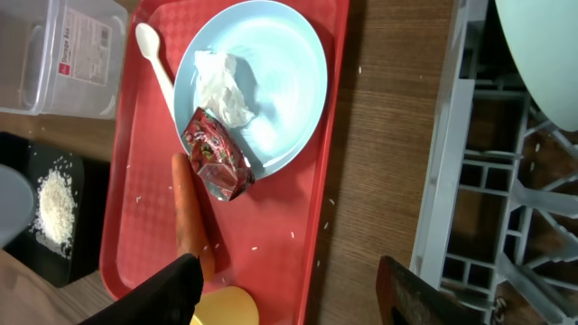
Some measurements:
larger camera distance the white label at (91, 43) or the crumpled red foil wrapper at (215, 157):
white label
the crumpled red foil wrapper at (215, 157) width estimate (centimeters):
5.0
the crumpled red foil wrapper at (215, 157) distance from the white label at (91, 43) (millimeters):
235
